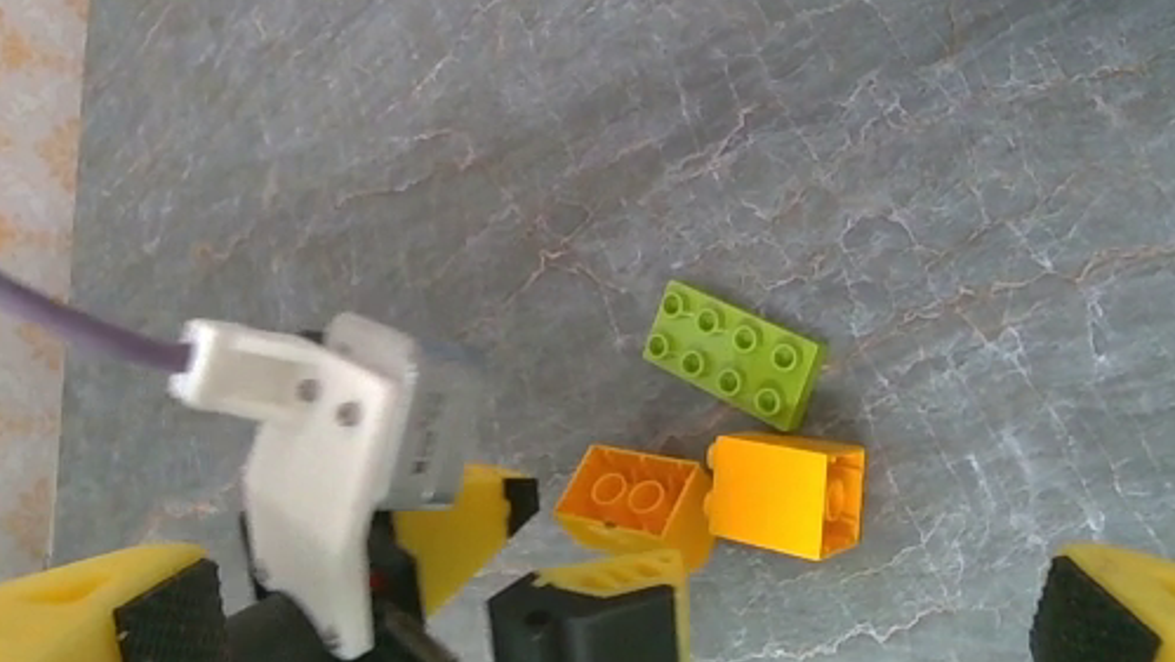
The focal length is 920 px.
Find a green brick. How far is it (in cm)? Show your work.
Position in the image: (726, 352)
Opposite edges: (715, 395), (752, 314)
Size in pixels = √((752 - 715)² + (395 - 314)²) = 89 px
True size ≈ 3.1 cm
Distance = focal length · true size / size in pixels = 920 · 3.1 / 89 = 32.0 cm
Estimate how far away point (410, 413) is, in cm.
21.7
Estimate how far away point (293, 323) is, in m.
0.487
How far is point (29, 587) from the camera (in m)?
0.079
